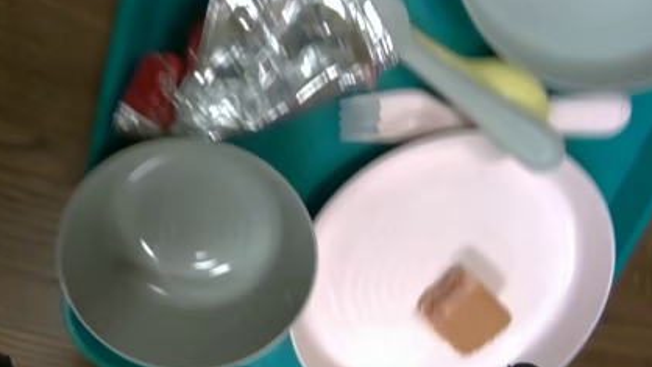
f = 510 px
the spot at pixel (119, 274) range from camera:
26 cm.
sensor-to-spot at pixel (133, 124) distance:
22 cm.
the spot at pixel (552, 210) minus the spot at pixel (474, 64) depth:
5 cm.
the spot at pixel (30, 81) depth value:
24 cm.
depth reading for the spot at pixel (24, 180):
25 cm.
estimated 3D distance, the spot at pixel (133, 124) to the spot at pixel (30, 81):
6 cm.
